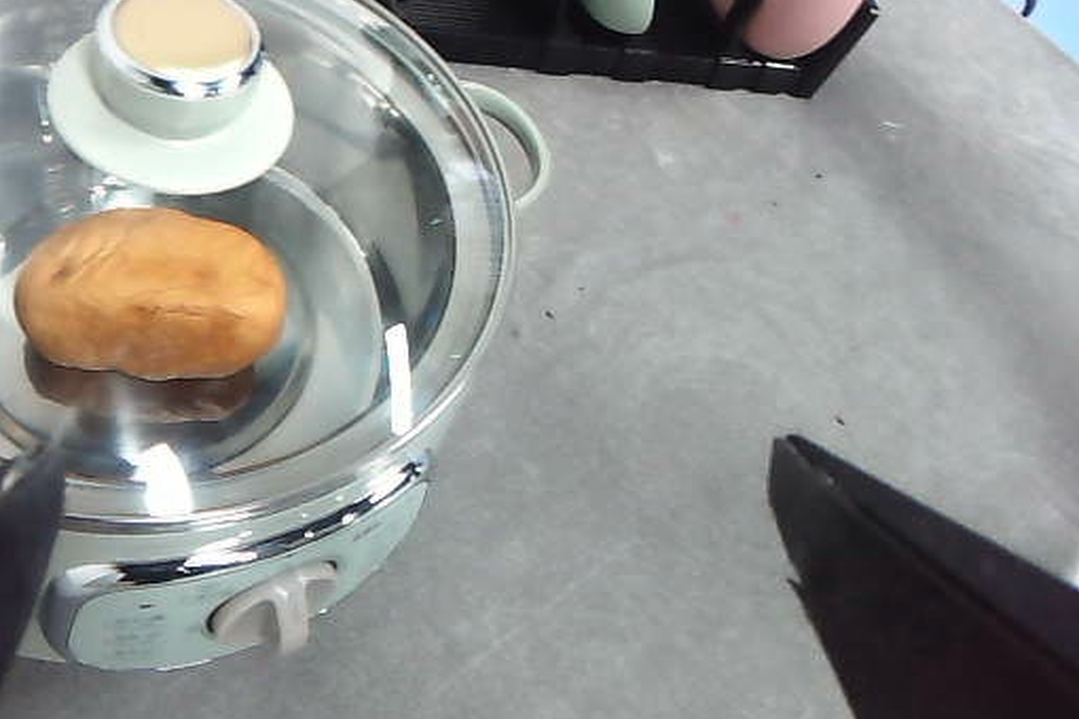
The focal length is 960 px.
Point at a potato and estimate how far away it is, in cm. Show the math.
Position in the image: (157, 295)
Edge pixels: (22, 272), (283, 313)
Apparent size = sqrt((283 - 22)^2 + (313 - 272)^2) = 264 px
Actual size ≈ 9.1 cm
Distance = focal length * actual size / apparent size = 960 * 9.1 / 264 = 33.1 cm
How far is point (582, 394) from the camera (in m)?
0.477
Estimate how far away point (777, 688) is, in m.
0.412
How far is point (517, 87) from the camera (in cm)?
60.8
